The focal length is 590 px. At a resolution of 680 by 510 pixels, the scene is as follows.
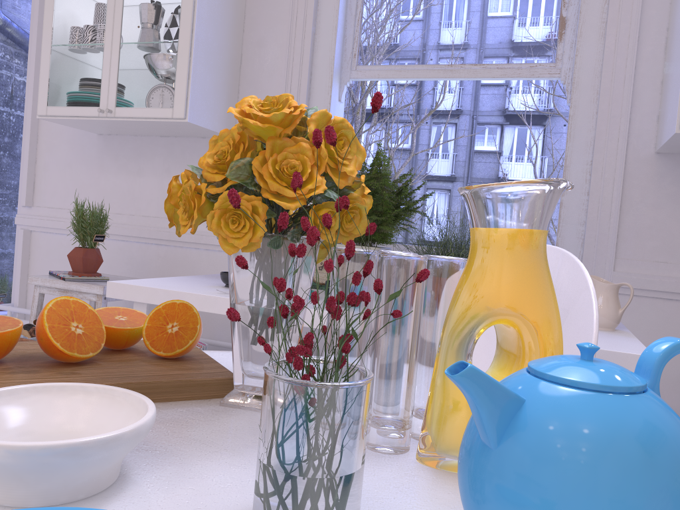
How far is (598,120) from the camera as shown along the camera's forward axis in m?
2.27

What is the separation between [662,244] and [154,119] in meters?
2.09

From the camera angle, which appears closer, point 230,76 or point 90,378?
point 90,378

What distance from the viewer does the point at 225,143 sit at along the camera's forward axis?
1.99 ft

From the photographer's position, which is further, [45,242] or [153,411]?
[45,242]

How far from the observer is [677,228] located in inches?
86.0

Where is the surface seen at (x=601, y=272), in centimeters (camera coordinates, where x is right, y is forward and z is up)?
(101, 227, -7)

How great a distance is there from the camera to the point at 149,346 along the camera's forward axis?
2.42 ft

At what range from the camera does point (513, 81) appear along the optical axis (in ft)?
18.3

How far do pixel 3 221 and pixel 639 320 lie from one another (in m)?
3.94

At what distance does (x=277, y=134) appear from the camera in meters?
0.56

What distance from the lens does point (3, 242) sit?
407 centimetres

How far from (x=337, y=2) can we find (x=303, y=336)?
60.1 inches

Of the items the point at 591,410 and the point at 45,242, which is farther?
the point at 45,242

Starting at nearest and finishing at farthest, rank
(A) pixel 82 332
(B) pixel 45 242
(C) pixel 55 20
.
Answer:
(A) pixel 82 332 < (C) pixel 55 20 < (B) pixel 45 242

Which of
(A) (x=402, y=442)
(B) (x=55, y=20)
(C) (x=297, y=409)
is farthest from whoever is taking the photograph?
(B) (x=55, y=20)

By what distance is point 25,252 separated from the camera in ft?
10.6

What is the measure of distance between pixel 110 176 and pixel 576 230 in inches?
89.4

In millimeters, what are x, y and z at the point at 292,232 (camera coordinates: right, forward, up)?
(-49, 610, 23)

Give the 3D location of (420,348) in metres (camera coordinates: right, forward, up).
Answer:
(0.08, 0.59, -0.09)

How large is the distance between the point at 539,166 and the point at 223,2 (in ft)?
12.4

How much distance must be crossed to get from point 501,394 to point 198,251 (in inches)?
105

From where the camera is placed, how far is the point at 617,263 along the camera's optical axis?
2.25m
